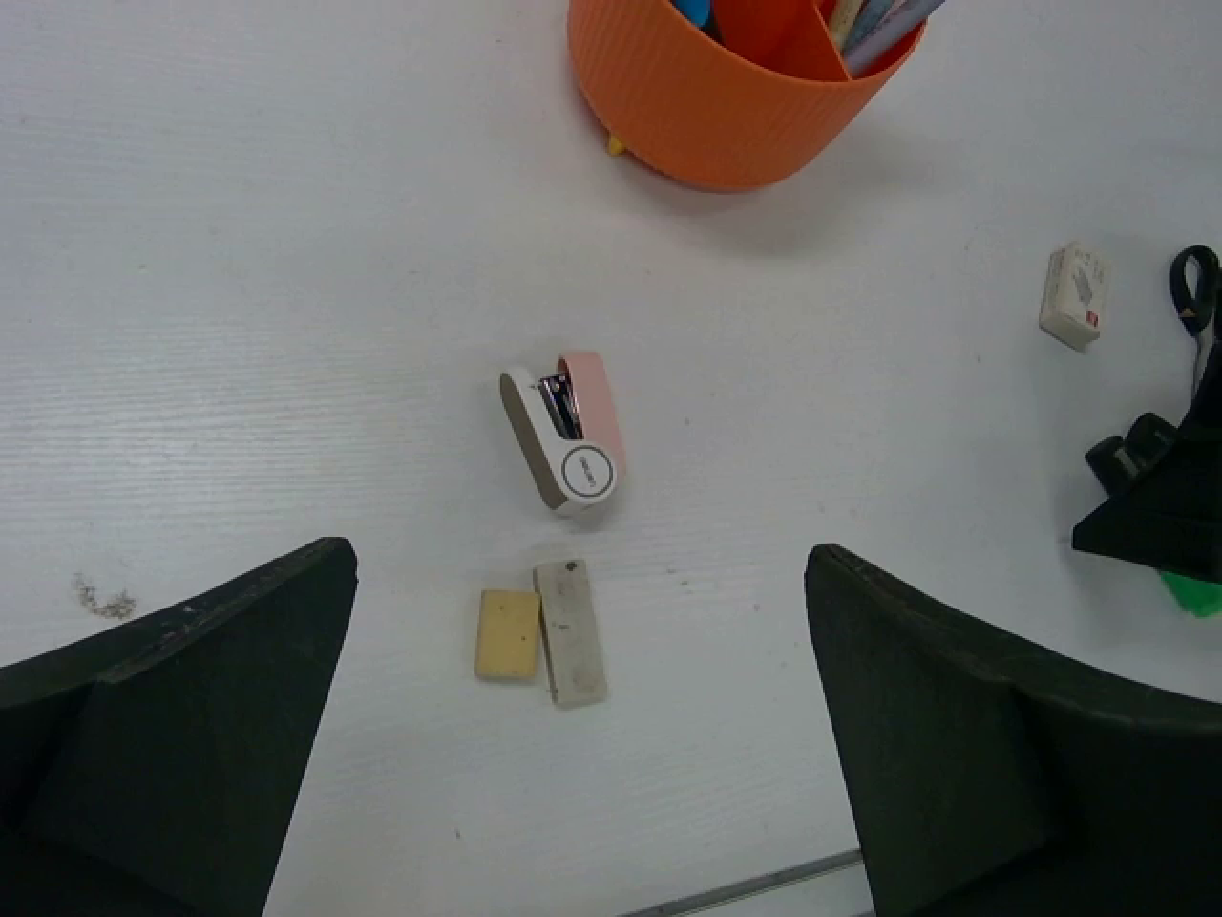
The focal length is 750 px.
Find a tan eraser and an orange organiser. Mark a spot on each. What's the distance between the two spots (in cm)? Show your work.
Tan eraser: at (506, 633), depth ≈ 28.1 cm
Orange organiser: at (736, 86), depth ≈ 29.1 cm
Gap in the image plane ≈ 22.9 cm
Depth gap = 29.1 - 28.1 = 1.0 cm
Distance = √(gap in the image plane² + depth gap²) = √(22.9² + 1.0²) = 22.9 cm
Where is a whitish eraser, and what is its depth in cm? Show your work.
Position in the image: (571, 631)
Edge pixels: (560, 562), (581, 706)
Apparent span = √((581 - 560)² + (706 - 562)²) = 146 px
Physical span ≈ 5.5 cm
Distance = focal length · physical span / apparent span = 750 · 5.5 / 146 = 28.3 cm
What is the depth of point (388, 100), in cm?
33.4
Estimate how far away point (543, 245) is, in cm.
33.9
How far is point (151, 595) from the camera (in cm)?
25.9
